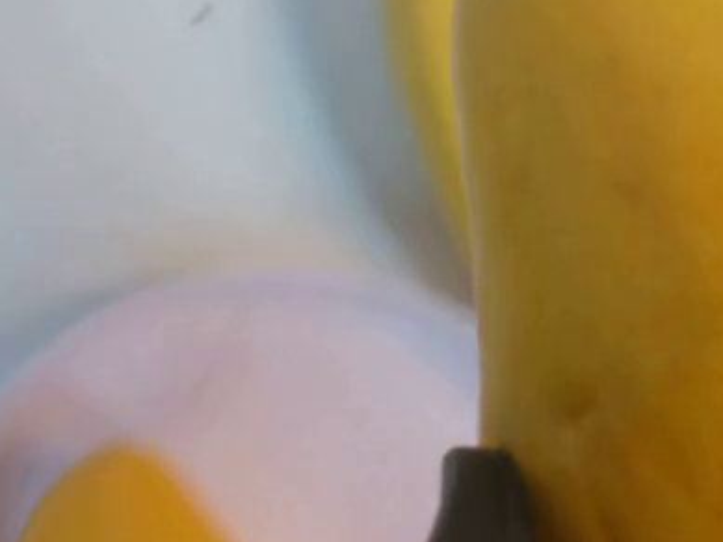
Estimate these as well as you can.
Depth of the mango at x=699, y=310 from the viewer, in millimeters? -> 95 millimeters.
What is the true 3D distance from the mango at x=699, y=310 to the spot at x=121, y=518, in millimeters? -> 214 millimeters.
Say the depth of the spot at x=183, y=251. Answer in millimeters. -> 311 millimeters.
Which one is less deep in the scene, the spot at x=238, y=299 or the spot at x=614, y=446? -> The spot at x=614, y=446.
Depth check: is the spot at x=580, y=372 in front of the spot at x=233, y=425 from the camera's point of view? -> Yes.
